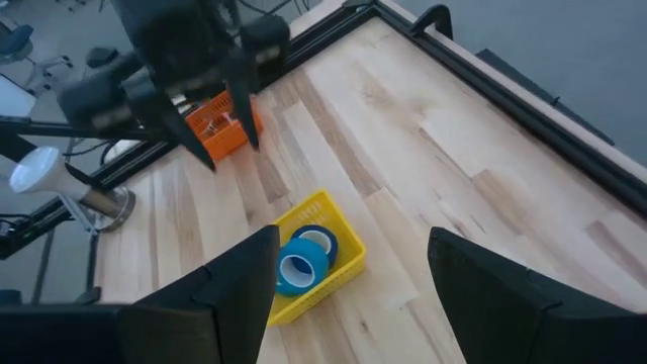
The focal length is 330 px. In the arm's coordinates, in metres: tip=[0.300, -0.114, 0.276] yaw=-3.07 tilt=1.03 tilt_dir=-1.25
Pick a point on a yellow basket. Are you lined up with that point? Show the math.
Yellow basket: at (317, 211)
Going straight down, the gripper lands at: (443, 356)
Error right in the picture ≈ -0.126 m
Error up in the picture ≈ 0.178 m
Picture right, in the arm's axes = (cos(yaw), sin(yaw)) = (cos(-3.07), sin(-3.07)) = (-0.997, -0.072)
Picture up, in the arm's axes = (-sin(yaw), cos(yaw)) = (0.072, -0.997)
Move = error right · picture right + error up · picture up = -0.126 · (-0.997, -0.072) + 0.178 · (0.072, -0.997) = (0.138, -0.168) m
Goal = tip + move = (0.300, -0.114) + (0.138, -0.168) = (0.438, -0.282) m
Distance to move = √(0.138² + (-0.168)²) = 0.217 m
Lined up (within 0.02 m)? 0.217 ≥ 0.02, so no
